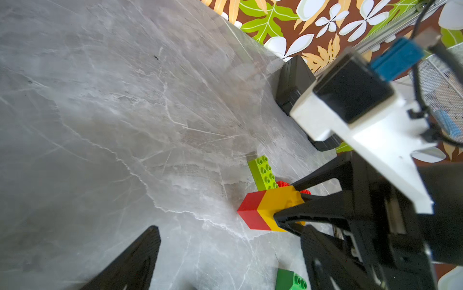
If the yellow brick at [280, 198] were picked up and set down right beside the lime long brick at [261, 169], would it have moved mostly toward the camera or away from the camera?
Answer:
Away from the camera
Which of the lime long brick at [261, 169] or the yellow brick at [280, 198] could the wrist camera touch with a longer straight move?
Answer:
The lime long brick
